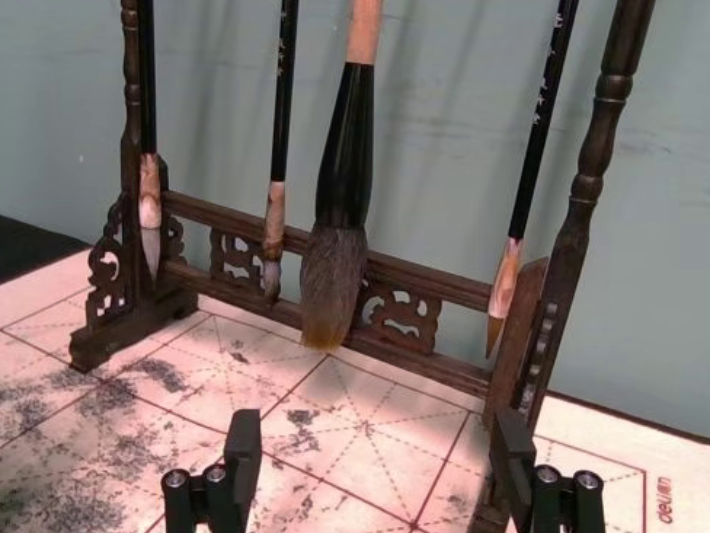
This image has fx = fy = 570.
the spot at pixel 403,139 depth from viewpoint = 376 mm
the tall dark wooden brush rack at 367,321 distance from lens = 306 mm
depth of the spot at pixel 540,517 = 138 mm
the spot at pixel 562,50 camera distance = 210 mm
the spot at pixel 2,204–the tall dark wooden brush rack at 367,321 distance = 443 mm
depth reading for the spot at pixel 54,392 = 327 mm
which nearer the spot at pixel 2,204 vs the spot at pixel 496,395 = the spot at pixel 496,395
